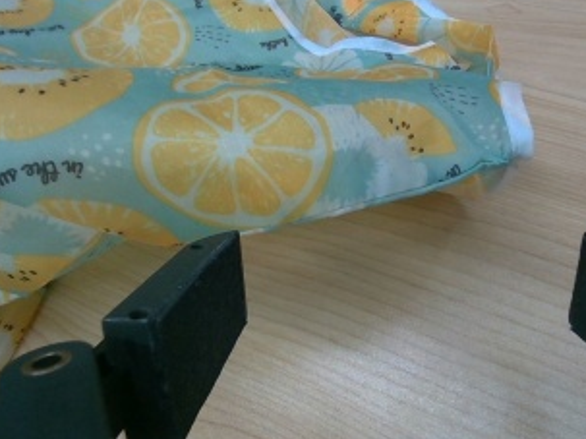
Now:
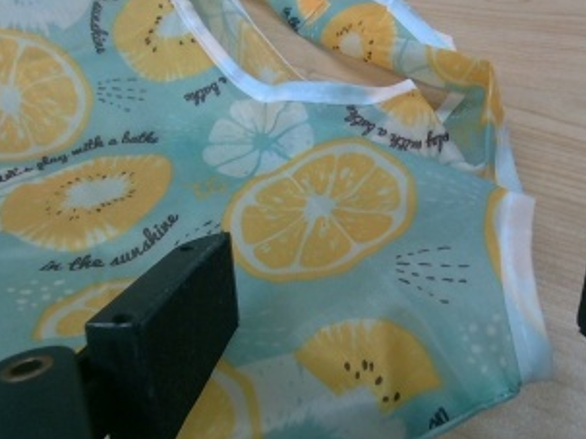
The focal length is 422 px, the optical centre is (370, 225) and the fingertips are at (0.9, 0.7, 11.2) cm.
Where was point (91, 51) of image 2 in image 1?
[192, 6]
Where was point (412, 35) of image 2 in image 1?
[433, 16]
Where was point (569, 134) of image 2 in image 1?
[548, 98]
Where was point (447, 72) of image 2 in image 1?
[459, 38]
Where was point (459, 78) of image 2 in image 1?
[467, 43]
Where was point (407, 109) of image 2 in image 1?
[429, 55]
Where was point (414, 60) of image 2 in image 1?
[434, 31]
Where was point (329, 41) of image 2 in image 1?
[367, 26]
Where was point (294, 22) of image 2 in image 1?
[339, 17]
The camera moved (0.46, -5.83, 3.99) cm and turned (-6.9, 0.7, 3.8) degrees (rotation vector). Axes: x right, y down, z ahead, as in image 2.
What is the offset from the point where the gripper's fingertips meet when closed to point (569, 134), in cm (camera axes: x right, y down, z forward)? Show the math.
In image 1: (548, 98)
Lens distortion: small
Without the rotation = (548, 98) rotated by (6.9, -0.7, -3.8) degrees = (539, 29)
Disparity in y = 29 - 134 = -105 px
Pixels from centre = 29 - 225 = -196 px
Depth = (focal length * move down - pixels from centre * move ahead) / disparity = (422 * (-5.83) - (-196) * 3.99) / (-105) = (-2460.26 - (-782.04)) / (-105) = -1678.22 / (-105) = 16.0 cm
Right of the camera = (x - centre x) * depth / focal length = (569 - 370) * 16.0 / 422 = 7.5 cm
Down from the camera = (y - centre y) * depth / focal length = (134 - 225) * 16.0 / 422 = -3.5 cm
Offset = (right, down, depth) - fingertips = (7.5, -3.5, 16.0) - (0.9, 0.7, 11.2) = (6.6, -4.2, 4.8) cm
Between the fingers? no
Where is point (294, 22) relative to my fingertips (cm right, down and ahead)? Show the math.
In image 1: (339, 17)
Lens distortion: small
Without the rotation = (339, 17) rotated by (6.9, -0.7, -3.8) degrees = (315, -48)
Disparity in y = -48 - 22 = -70 px
Pixels from centre = -48 - 225 = -273 px
Depth = (focal length * move down - pixels from centre * move ahead) / disparity = (422 * (-5.83) - (-273) * 3.99) / (-70) = (-2460.26 - (-1089.27)) / (-70) = -1370.99 / (-70) = 19.6 cm
Right of the camera = (x - centre x) * depth / focal length = (294 - 370) * 19.6 / 422 = -3.5 cm
Down from the camera = (y - centre y) * depth / focal length = (22 - 225) * 19.6 / 422 = -9.4 cm
Offset = (right, down, depth) - fingertips = (-3.5, -9.4, 19.6) - (0.9, 0.7, 11.2) = (-4.4, -10.1, 8.4) cm
Between the fingers? no
